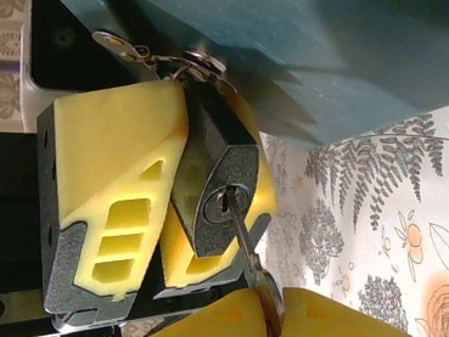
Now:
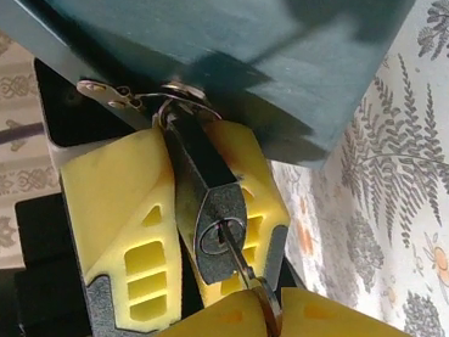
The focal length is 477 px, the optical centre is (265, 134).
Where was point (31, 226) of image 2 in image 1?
moved
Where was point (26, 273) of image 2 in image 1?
moved
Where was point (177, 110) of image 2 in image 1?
moved
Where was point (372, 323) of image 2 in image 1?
on the gripper
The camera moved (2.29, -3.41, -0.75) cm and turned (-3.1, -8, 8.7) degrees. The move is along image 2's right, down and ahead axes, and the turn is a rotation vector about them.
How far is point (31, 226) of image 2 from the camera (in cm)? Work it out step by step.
Match in image 1: it moved, so can't triangulate
Depth ≈ 17.3 cm
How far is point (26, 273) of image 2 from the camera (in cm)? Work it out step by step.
Match in image 1: it moved, so can't triangulate
Depth ≈ 16.7 cm
